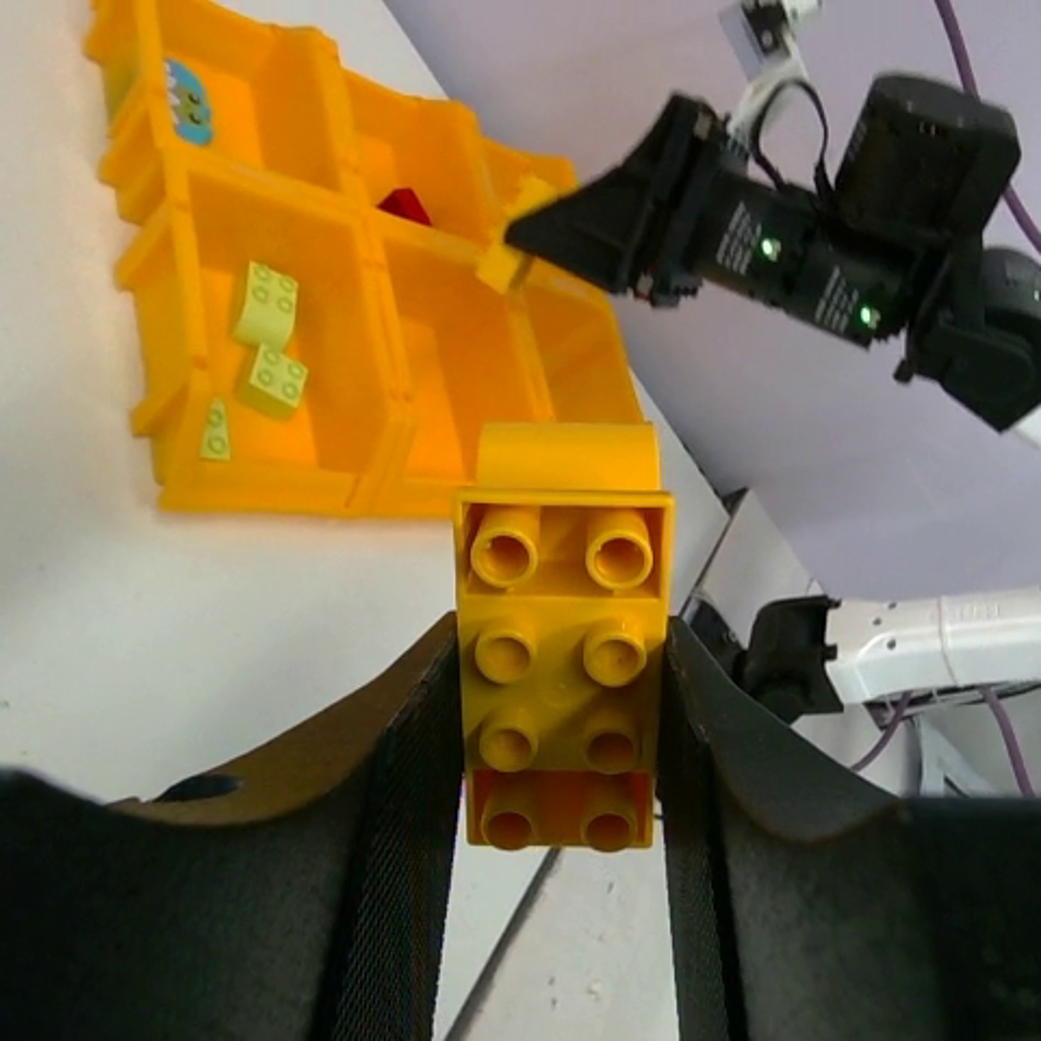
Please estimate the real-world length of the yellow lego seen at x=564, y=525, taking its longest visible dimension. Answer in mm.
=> Around 68 millimeters long.
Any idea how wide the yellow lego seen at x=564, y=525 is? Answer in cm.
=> It's about 3.1 centimeters across.
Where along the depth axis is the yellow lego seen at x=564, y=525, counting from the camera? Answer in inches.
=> Roughly 5.0 inches.
